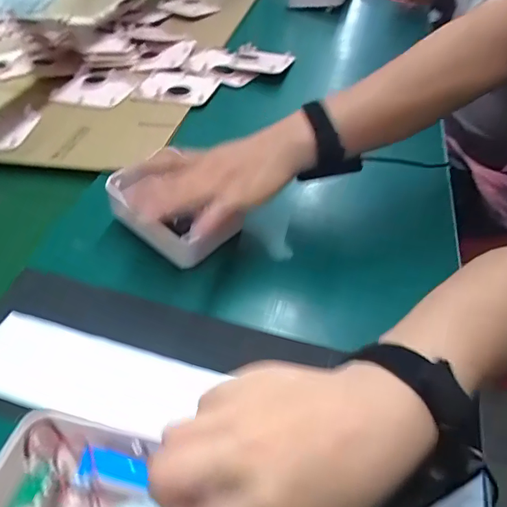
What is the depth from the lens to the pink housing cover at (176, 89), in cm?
75.6
